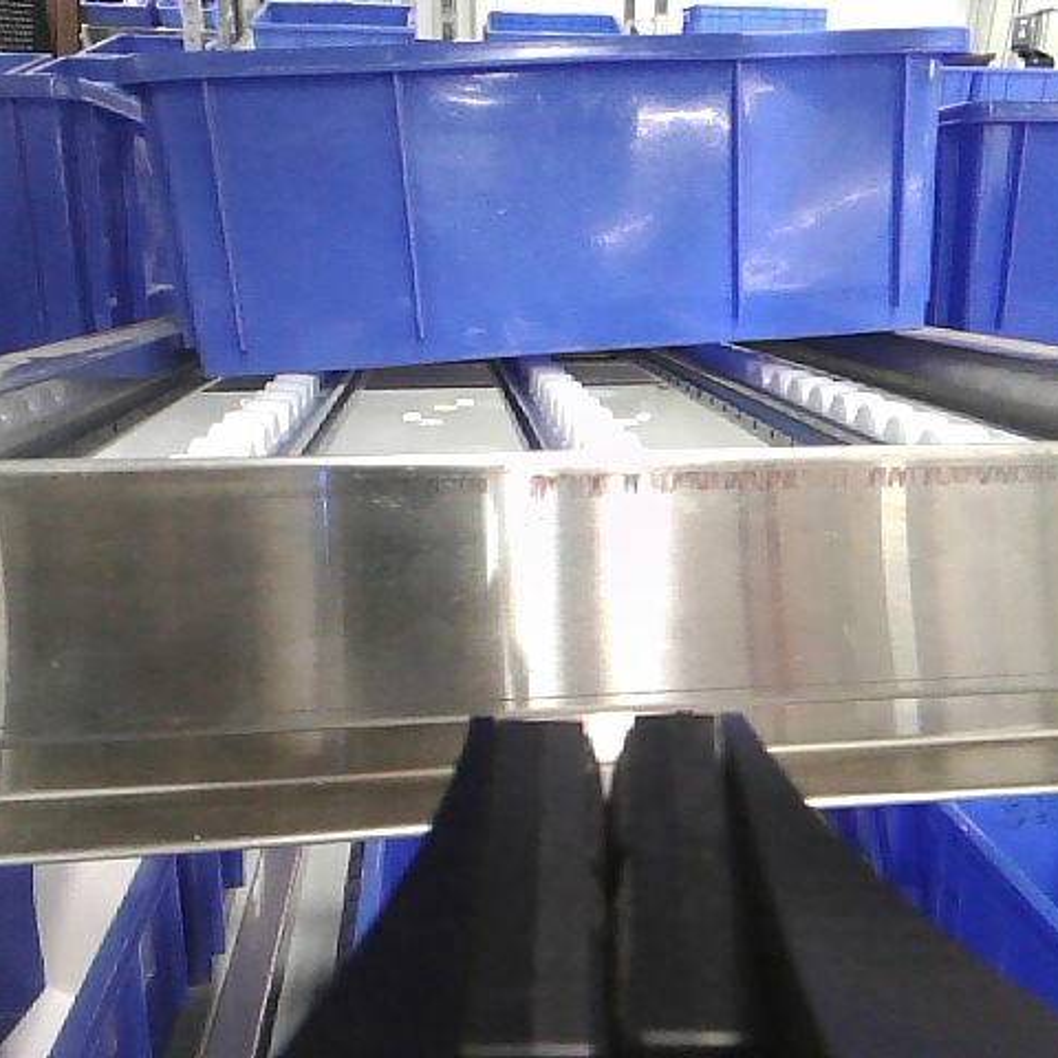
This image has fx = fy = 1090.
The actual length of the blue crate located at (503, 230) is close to 0.434 metres.
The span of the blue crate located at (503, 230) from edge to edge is 0.165 metres.
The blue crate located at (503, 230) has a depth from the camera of 0.620 metres.
